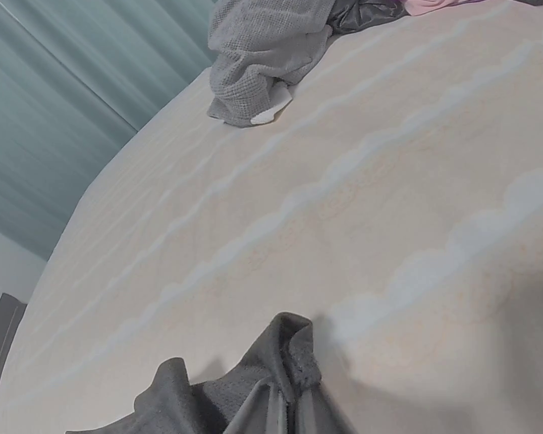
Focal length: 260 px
### If I'm looking through this camera, how far away is the spot at pixel (82, 181)?
(A) 61.0 in
(B) 42.8 in
(C) 123.9 in
(D) 87.0 in
(A)

### Which is farther out, the spot at pixel (176, 193) or the spot at pixel (499, 113)?
(A) the spot at pixel (176, 193)
(B) the spot at pixel (499, 113)
(A)

### Is it the case that the spot at pixel (520, 298) lies farther from the camera than the spot at pixel (64, 219)?
(A) No
(B) Yes
(A)

### What is the Euclidean distance between the spot at pixel (499, 113) and the spot at pixel (176, 193)?
(A) 44.3 in
(B) 89.8 in
(C) 21.9 in
(D) 10.8 in
(D)

### Give me the direct distance from the spot at pixel (520, 298) to the spot at pixel (82, 181).
(A) 277.2 in
(B) 149.0 in
(C) 43.0 in
(D) 80.1 in
(D)

